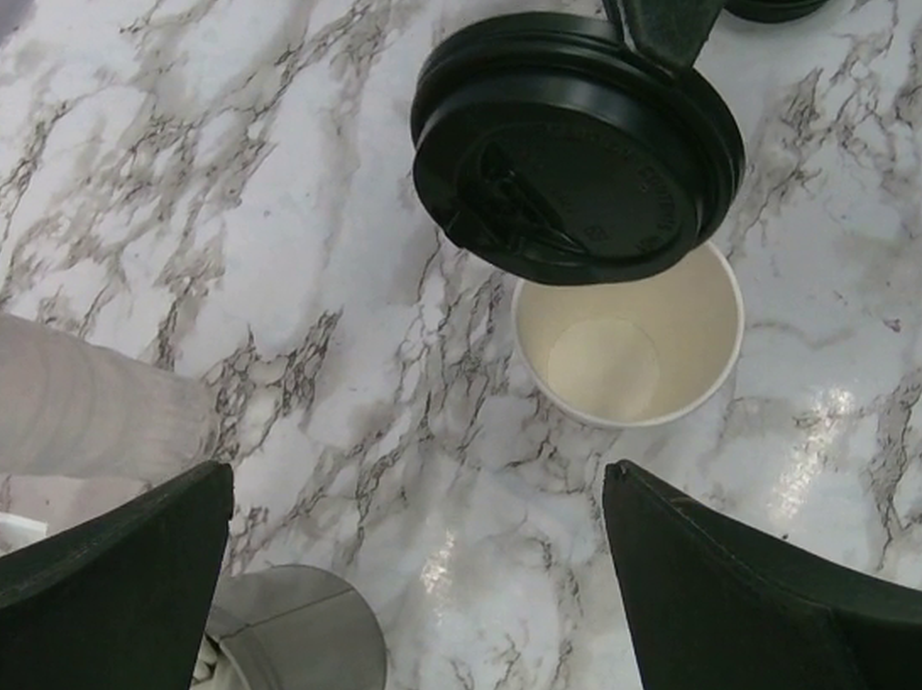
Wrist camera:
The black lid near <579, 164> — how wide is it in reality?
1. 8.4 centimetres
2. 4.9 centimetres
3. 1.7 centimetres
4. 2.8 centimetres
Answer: 1
